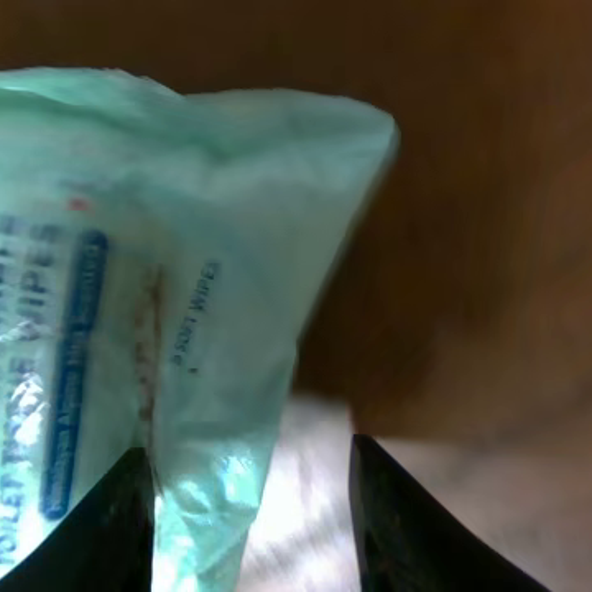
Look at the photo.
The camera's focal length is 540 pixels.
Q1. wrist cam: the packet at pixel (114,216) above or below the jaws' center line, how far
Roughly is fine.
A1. Estimate: 5 centimeters up.

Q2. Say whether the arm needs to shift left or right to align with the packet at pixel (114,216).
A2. Left, that's it.

